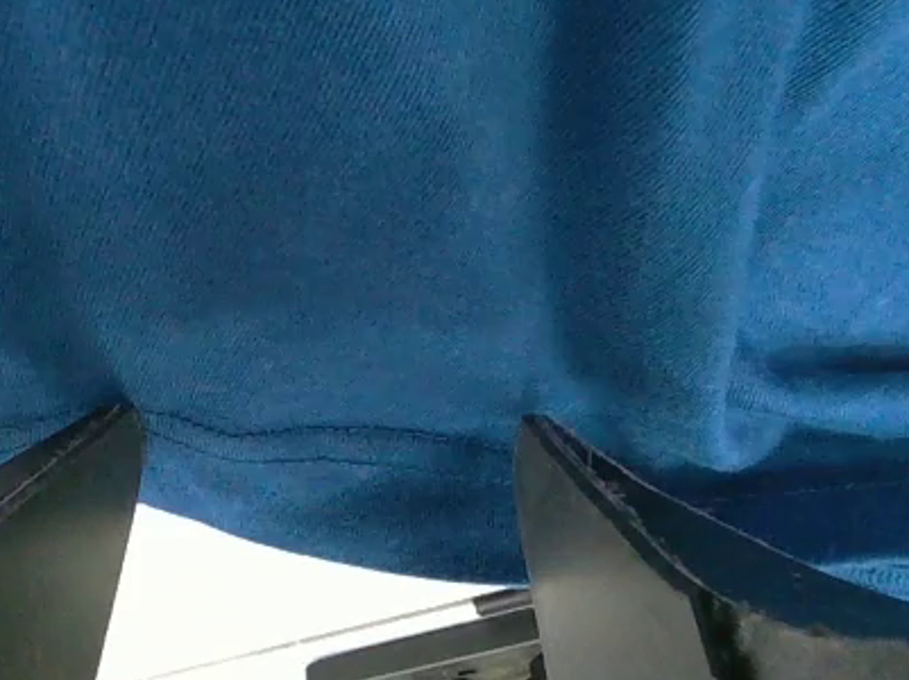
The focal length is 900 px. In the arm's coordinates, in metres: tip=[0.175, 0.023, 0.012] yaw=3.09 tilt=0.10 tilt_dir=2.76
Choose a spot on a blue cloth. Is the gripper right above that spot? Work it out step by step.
Blue cloth: at (341, 121)
Where the gripper would land: (323, 432)
Error right in the image ≈ 0.005 m
Error up in the image ≈ 0.063 m
Image right, in the arm's axes = (cos(yaw), sin(yaw)) = (cos(3.09), sin(3.09)) = (-0.999, 0.052)
Image up, in the arm's axes = (-sin(yaw), cos(yaw)) = (-0.052, -0.999)
Move = error right * image right + error up * image up = 0.005 * (-0.999, 0.052) + 0.063 * (-0.052, -0.999) = (-0.008, -0.063) m
New position = tip + move = (0.175, 0.023) + (-0.008, -0.063) = (0.167, -0.040) m
Distance to move = sqrt((-0.008)^2 + (-0.063)^2) = 0.064 m
Lined up (within 0.02 m)? 0.064 >= 0.02, so no
